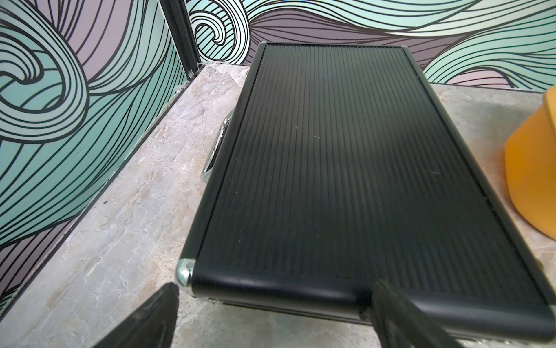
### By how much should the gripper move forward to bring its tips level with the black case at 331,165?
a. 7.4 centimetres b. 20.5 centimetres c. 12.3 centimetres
a.

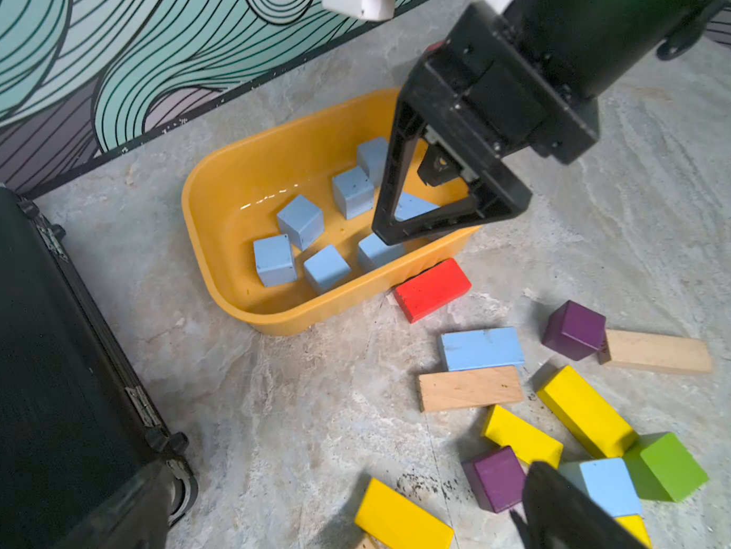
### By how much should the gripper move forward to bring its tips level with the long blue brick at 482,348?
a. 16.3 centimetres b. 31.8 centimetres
a.

